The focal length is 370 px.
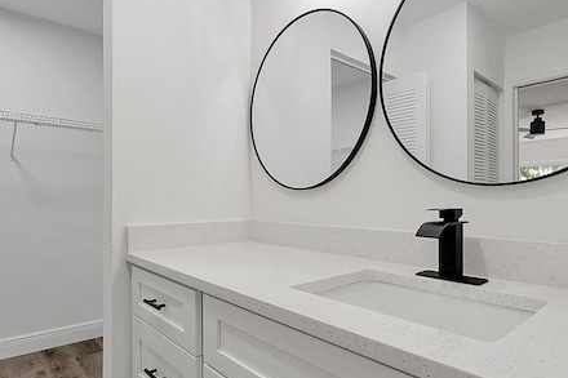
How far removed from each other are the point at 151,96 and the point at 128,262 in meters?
0.67

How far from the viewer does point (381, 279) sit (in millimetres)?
1094

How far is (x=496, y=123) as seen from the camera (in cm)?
102

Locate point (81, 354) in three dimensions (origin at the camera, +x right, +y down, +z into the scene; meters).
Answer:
(-1.40, 1.16, 2.58)

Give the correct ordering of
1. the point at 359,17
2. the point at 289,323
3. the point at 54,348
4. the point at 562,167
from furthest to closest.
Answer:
the point at 54,348
the point at 359,17
the point at 562,167
the point at 289,323

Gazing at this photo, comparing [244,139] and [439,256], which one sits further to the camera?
[244,139]

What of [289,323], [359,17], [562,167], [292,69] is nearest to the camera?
[289,323]

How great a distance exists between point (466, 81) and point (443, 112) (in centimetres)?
11

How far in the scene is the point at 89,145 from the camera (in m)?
2.91

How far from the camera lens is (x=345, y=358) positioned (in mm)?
619

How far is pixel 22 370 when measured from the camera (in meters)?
2.33

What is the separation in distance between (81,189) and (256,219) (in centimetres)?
177

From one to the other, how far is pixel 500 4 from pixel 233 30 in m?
1.18

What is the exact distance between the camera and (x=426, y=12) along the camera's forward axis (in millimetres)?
1184

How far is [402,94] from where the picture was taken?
4.06ft

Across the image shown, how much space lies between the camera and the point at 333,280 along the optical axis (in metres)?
1.03

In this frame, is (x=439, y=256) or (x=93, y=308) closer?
(x=439, y=256)

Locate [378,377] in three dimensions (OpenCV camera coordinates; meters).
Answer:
(0.15, 0.30, 0.56)

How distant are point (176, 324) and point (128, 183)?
0.62 m

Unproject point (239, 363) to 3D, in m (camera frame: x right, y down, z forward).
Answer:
(-0.11, 0.42, 0.87)

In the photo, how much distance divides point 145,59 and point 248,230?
86 centimetres

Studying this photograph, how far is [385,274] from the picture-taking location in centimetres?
108

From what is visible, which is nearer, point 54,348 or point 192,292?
point 192,292
